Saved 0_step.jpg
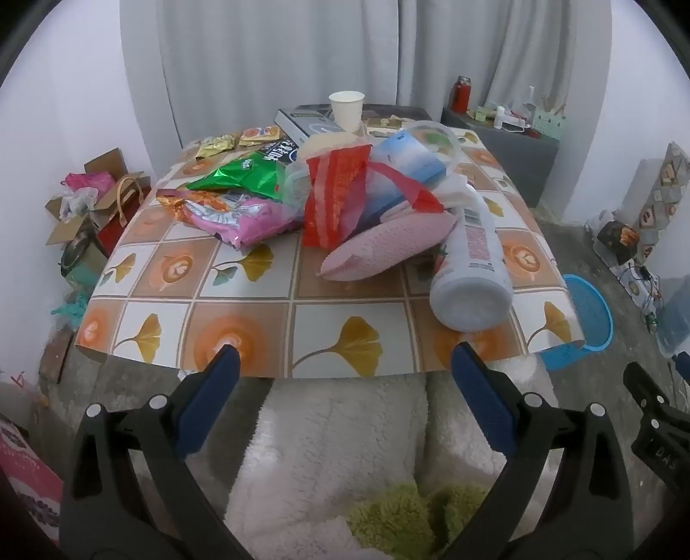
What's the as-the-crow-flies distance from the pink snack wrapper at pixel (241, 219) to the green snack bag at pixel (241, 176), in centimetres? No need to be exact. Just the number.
11
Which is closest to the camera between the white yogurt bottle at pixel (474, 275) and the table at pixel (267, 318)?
white yogurt bottle
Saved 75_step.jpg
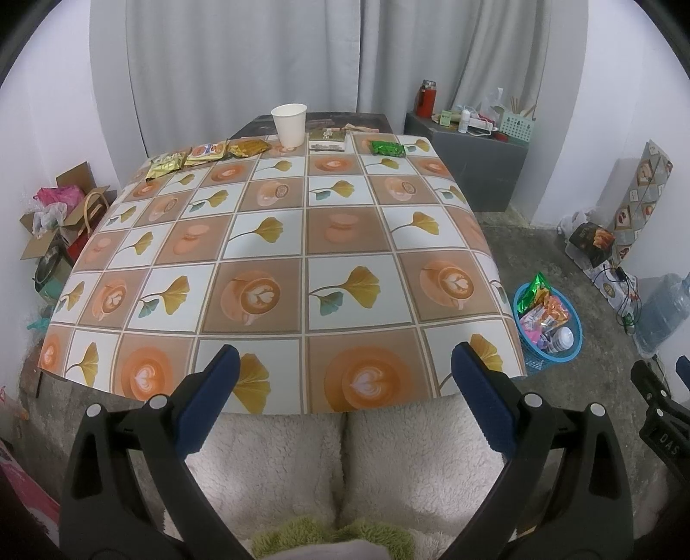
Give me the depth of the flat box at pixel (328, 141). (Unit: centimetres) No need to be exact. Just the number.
49
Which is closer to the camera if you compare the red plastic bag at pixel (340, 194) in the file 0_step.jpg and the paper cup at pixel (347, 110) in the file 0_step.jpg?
red plastic bag
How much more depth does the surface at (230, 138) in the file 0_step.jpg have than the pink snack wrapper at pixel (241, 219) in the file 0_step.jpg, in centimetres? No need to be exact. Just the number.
26
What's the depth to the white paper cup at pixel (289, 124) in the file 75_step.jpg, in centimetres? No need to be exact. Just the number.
46
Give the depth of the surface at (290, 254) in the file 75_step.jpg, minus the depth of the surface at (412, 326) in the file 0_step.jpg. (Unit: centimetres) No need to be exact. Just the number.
8
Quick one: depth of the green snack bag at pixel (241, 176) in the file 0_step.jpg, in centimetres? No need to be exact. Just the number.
33
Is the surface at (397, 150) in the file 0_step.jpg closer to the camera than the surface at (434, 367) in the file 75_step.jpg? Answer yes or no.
no
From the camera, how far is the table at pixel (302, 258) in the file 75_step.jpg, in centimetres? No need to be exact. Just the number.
29
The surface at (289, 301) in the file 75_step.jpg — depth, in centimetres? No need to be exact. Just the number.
25
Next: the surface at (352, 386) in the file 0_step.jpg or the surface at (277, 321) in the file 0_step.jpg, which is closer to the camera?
surface at (352, 386) in the file 0_step.jpg
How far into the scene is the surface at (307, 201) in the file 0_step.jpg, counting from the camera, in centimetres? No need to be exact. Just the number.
24
